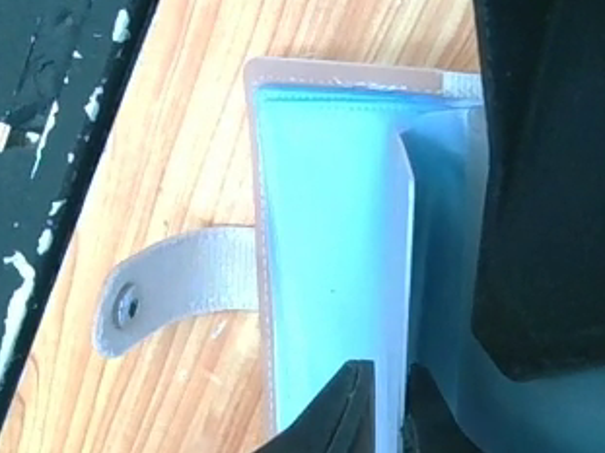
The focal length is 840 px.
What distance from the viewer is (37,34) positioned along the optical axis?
215 mm

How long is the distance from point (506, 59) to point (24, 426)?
0.190 m

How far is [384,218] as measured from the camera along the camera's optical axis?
18.2 centimetres

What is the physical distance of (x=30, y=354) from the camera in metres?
0.231

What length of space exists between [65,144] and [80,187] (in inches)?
0.45

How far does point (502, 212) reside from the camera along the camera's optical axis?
102 mm

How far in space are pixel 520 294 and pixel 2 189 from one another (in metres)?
0.162

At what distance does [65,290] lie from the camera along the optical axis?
22.6cm

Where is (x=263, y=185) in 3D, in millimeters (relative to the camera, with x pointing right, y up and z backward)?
(-8, 9, -202)

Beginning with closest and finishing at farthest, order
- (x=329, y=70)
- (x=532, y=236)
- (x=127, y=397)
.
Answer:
(x=532, y=236) → (x=329, y=70) → (x=127, y=397)

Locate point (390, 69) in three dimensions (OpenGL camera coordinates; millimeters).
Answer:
(21, 37, -200)

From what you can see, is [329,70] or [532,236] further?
[329,70]

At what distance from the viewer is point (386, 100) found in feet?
0.613

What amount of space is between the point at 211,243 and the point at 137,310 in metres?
0.026

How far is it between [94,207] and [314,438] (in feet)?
0.433

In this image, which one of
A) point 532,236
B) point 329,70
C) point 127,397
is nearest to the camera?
point 532,236

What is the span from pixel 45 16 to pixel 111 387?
0.312ft

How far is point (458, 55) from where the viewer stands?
0.197 meters

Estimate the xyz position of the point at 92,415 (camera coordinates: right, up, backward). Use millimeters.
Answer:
(-55, -51, -231)

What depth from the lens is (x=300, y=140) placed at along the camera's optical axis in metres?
0.194

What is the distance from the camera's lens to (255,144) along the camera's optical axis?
0.205 meters
